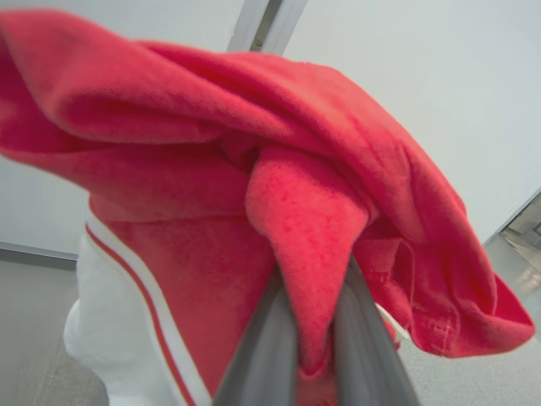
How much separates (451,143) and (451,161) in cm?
5.3

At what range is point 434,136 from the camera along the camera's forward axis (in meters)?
0.594

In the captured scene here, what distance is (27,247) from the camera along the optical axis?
0.617 metres

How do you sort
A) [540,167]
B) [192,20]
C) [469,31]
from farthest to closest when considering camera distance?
[540,167], [469,31], [192,20]

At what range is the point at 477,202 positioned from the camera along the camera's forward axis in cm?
75.1

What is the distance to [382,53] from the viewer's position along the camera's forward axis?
0.476 metres

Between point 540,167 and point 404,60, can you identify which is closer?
point 404,60

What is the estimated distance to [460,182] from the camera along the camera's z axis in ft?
2.258

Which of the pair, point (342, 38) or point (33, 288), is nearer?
point (342, 38)

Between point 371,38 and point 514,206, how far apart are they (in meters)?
0.756

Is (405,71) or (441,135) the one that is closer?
(405,71)

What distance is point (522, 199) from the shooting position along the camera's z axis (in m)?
0.774

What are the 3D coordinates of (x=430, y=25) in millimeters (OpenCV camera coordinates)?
(286, -321, 453)

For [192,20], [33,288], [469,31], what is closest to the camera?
[192,20]

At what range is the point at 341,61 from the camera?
47.5 cm

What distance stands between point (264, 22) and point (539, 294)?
308.6cm

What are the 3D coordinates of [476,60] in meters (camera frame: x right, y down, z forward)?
(0.415, -0.290, 0.500)

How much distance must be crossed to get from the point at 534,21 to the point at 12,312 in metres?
1.132

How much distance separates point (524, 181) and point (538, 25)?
1.495 ft

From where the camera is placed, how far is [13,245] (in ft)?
1.984

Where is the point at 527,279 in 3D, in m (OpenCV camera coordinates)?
(2.407, 0.730, 2.269)

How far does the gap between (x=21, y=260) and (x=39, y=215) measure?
11.6cm

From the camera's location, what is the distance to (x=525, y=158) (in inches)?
26.67
